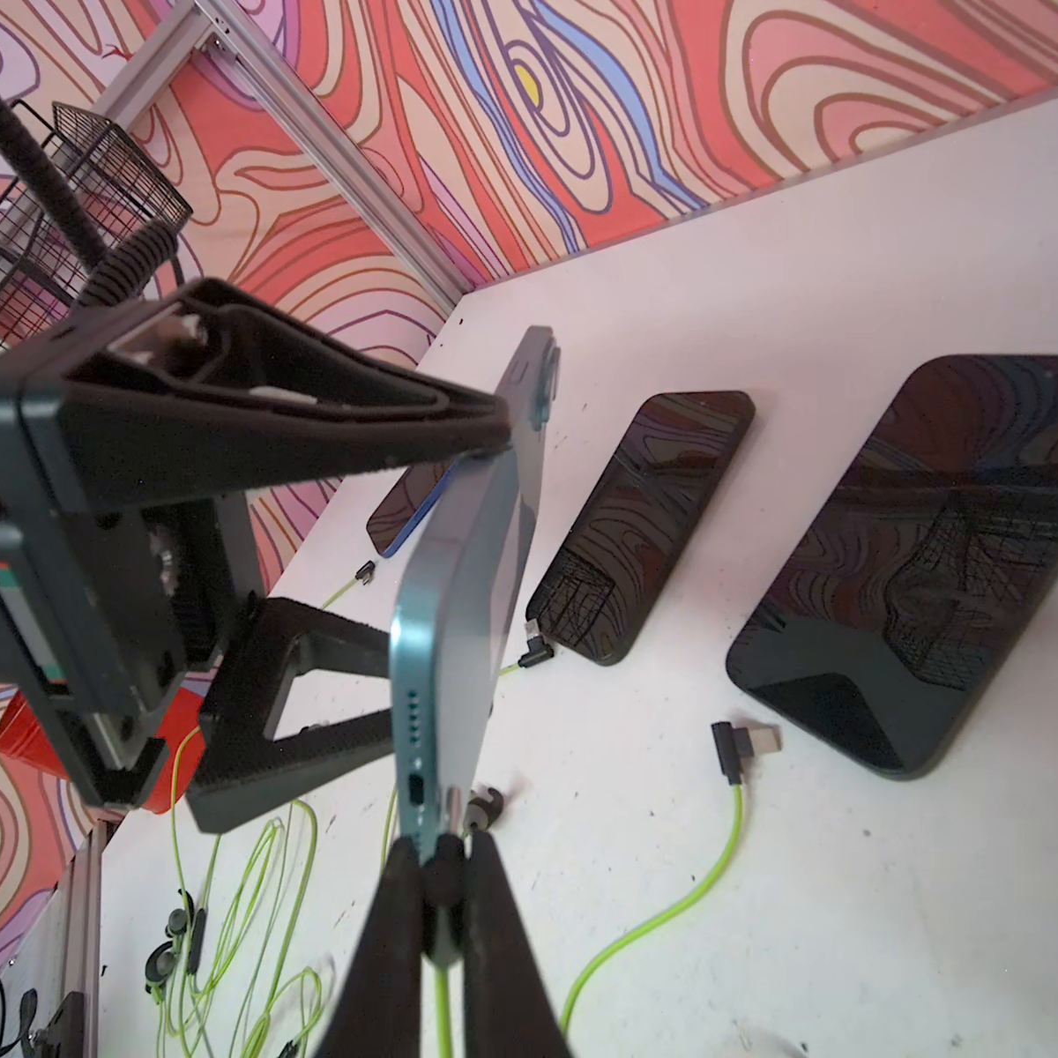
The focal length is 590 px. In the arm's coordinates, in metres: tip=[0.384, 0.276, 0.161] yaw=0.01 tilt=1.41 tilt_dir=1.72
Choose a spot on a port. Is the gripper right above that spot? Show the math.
Port: at (413, 786)
Going straight down, the gripper lands at: (452, 866)
Offset right in the image ≈ 0.003 m
Offset up in the image ≈ 0.006 m
Image right, in the arm's axes = (cos(yaw), sin(yaw)) = (cos(0.01), sin(0.01)) = (1.000, 0.010)
Image up, in the arm's axes = (-sin(yaw), cos(yaw)) = (-0.010, 1.000)
Move = offset right × image right + offset up × image up = 0.003 × (1.000, 0.010) + 0.006 × (-0.010, 1.000) = (0.003, 0.006) m
Goal = tip + move = (0.384, 0.276) + (0.003, 0.006) = (0.387, 0.282) m
Distance to move = √(0.003² + 0.006²) = 0.007 m
Lined up (within 0.02 m)? 0.007 < 0.02, so yes
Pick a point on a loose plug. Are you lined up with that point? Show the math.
Loose plug: at (735, 746)
Going straight down, the gripper lands at: (452, 866)
Offset right in the image ≈ 0.017 m
Offset up in the image ≈ 0.080 m
Image right, in the arm's axes = (cos(yaw), sin(yaw)) = (cos(0.01), sin(0.01)) = (1.000, 0.010)
Image up, in the arm's axes = (-sin(yaw), cos(yaw)) = (-0.010, 1.000)
Move = offset right × image right + offset up × image up = 0.017 × (1.000, 0.010) + 0.080 × (-0.010, 1.000) = (0.016, 0.080) m
Goal = tip + move = (0.384, 0.276) + (0.016, 0.080) = (0.400, 0.356) m
Distance to move = √(0.016² + 0.080²) = 0.082 m
Lined up (within 0.02 m)? 0.082 ≥ 0.02, so no
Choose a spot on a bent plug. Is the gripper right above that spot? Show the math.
Bent plug: at (533, 651)
Going straight down, the gripper lands at: (452, 866)
Offset right in the image ≈ -0.062 m (as if seen from straight overhead; perspective puts the point's pixel right of the landing spot)
Offset up in the image ≈ 0.166 m
Image right, in the arm's axes = (cos(yaw), sin(yaw)) = (cos(0.01), sin(0.01)) = (1.000, 0.010)
Image up, in the arm's axes = (-sin(yaw), cos(yaw)) = (-0.010, 1.000)
Move = offset right × image right + offset up × image up = -0.062 × (1.000, 0.010) + 0.166 × (-0.010, 1.000) = (-0.064, 0.165) m
Goal = tip + move = (0.384, 0.276) + (-0.064, 0.165) = (0.320, 0.441) m
Distance to move = √((-0.064)² + 0.165²) = 0.177 m
Lined up (within 0.02 m)? 0.177 ≥ 0.02, so no
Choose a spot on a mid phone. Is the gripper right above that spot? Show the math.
Mid phone: at (649, 522)
Going straight down, the gripper lands at: (452, 866)
Offset right in the image ≈ 0.018 m
Offset up in the image ≈ 0.198 m
Image right, in the arm's axes = (cos(yaw), sin(yaw)) = (cos(0.01), sin(0.01)) = (1.000, 0.010)
Image up, in the arm's axes = (-sin(yaw), cos(yaw)) = (-0.010, 1.000)
Move = offset right × image right + offset up × image up = 0.018 × (1.000, 0.010) + 0.198 × (-0.010, 1.000) = (0.016, 0.198) m
Goal = tip + move = (0.384, 0.276) + (0.016, 0.198) = (0.400, 0.474) m
Distance to move = √(0.016² + 0.198²) = 0.199 m
Lined up (within 0.02 m)? 0.199 ≥ 0.02, so no
